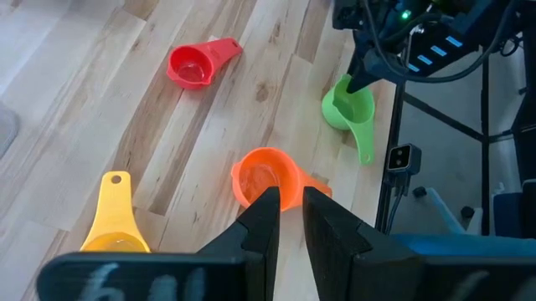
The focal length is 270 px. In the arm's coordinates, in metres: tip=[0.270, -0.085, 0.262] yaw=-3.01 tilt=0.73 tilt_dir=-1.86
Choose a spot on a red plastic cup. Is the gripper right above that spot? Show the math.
Red plastic cup: pixel (198, 58)
Spot straight below the gripper: (205, 226)
Gap right in the image ≈ -0.032 m
Gap up in the image ≈ 0.233 m
Image right, in the arm's axes = (cos(yaw), sin(yaw)) = (cos(-3.01), sin(-3.01)) = (-0.991, -0.131)
Image up, in the arm's axes = (-sin(yaw), cos(yaw)) = (0.131, -0.991)
Move = gap right × image right + gap up × image up = -0.032 × (-0.991, -0.131) + 0.233 × (0.131, -0.991) = (0.062, -0.227) m
Goal = tip + move = (0.270, -0.085) + (0.062, -0.227) = (0.332, -0.312) m
Length of the move = √(0.062² + (-0.227)²) = 0.235 m
Lined up (within 0.02 m)? 0.235 ≥ 0.02, so no
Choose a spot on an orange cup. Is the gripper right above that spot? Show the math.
Orange cup: pixel (266, 170)
Spot straight below the gripper: (205, 226)
Gap right in the image ≈ 0.080 m
Gap up in the image ≈ 0.081 m
Image right, in the arm's axes = (cos(yaw), sin(yaw)) = (cos(-3.01), sin(-3.01)) = (-0.991, -0.131)
Image up, in the arm's axes = (-sin(yaw), cos(yaw)) = (0.131, -0.991)
Move = gap right × image right + gap up × image up = 0.080 × (-0.991, -0.131) + 0.081 × (0.131, -0.991) = (-0.069, -0.091) m
Goal = tip + move = (0.270, -0.085) + (-0.069, -0.091) = (0.201, -0.176) m
Length of the move = √((-0.069)² + (-0.091)²) = 0.114 m
Lined up (within 0.02 m)? 0.114 ≥ 0.02, so no
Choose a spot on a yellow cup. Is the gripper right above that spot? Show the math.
Yellow cup: pixel (114, 237)
Spot straight below the gripper: (205, 226)
Gap right in the image ≈ -0.101 m
Gap up in the image ≈ -0.014 m
Image right, in the arm's axes = (cos(yaw), sin(yaw)) = (cos(-3.01), sin(-3.01)) = (-0.991, -0.131)
Image up, in the arm's axes = (-sin(yaw), cos(yaw)) = (0.131, -0.991)
Move = gap right × image right + gap up × image up = -0.101 × (-0.991, -0.131) + (-0.014) × (0.131, -0.991) = (0.098, 0.027) m
Goal = tip + move = (0.270, -0.085) + (0.098, 0.027) = (0.368, -0.058) m
Length of the move = √(0.098² + 0.027²) = 0.102 m
Lined up (within 0.02 m)? 0.102 ≥ 0.02, so no
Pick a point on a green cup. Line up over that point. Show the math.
Green cup: pixel (347, 108)
Spot straight below the gripper: (205, 226)
Gap right in the image ≈ 0.224 m
Gap up in the image ≈ 0.200 m
Image right, in the arm's axes = (cos(yaw), sin(yaw)) = (cos(-3.01), sin(-3.01)) = (-0.991, -0.131)
Image up, in the arm's axes = (-sin(yaw), cos(yaw)) = (0.131, -0.991)
Move = gap right × image right + gap up × image up = 0.224 × (-0.991, -0.131) + 0.200 × (0.131, -0.991) = (-0.196, -0.228) m
Goal = tip + move = (0.270, -0.085) + (-0.196, -0.228) = (0.074, -0.313) m
Length of the move = √((-0.196)² + (-0.228)²) = 0.301 m
Lined up already (within 0.02 m)? 0.301 ≥ 0.02, so no
